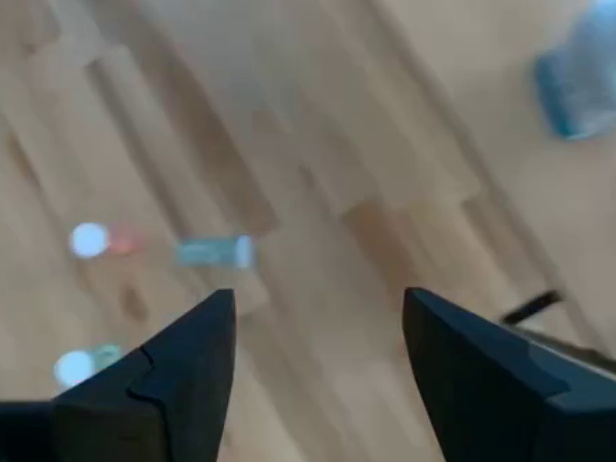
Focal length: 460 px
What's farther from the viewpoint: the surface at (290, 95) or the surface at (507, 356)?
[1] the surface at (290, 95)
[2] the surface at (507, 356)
1
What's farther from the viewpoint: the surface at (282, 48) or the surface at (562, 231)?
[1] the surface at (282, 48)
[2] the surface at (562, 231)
1
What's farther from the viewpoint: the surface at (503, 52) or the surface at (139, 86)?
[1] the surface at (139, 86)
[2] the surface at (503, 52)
1
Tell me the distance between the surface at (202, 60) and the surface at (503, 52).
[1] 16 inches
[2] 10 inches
2
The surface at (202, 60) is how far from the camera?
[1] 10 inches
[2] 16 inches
2
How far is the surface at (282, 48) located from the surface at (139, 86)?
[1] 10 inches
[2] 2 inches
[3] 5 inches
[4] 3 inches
3
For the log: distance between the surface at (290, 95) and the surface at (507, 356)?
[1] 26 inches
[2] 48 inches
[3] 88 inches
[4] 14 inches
4
